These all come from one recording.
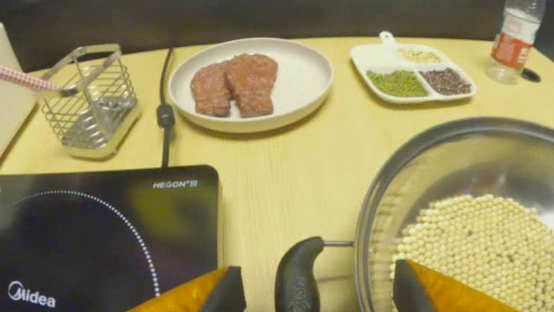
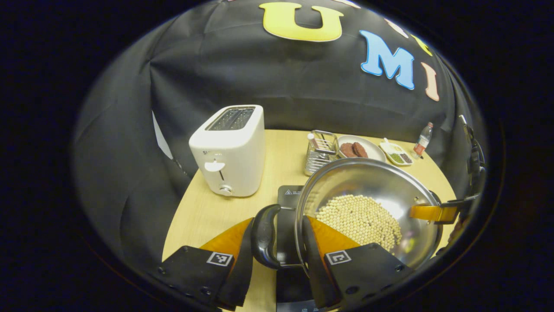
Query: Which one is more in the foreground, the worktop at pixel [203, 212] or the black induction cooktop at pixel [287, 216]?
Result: It's the black induction cooktop.
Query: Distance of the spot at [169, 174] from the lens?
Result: I'd estimate 43.4 cm.
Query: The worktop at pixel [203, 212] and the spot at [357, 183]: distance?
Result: Close to 29.7 cm.
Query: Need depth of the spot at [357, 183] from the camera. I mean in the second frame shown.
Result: Approximately 21.2 cm.
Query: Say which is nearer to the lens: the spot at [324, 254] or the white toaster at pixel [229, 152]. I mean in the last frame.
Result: The spot at [324, 254] is the nearer one.
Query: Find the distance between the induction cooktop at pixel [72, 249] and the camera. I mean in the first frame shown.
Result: Roughly 17.2 cm from the viewpoint.
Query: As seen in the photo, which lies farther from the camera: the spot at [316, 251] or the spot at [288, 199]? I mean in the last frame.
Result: My answer is the spot at [288, 199].
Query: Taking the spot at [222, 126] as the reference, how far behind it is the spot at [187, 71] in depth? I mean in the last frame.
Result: I'd say 11.6 cm.
